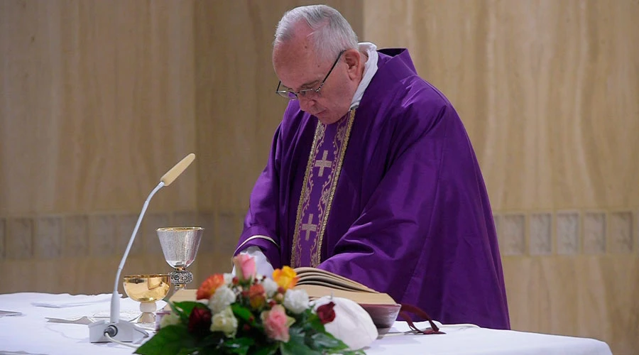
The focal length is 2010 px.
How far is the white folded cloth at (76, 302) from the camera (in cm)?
723.8
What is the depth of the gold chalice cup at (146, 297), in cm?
592.6
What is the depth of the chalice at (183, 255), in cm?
618.0
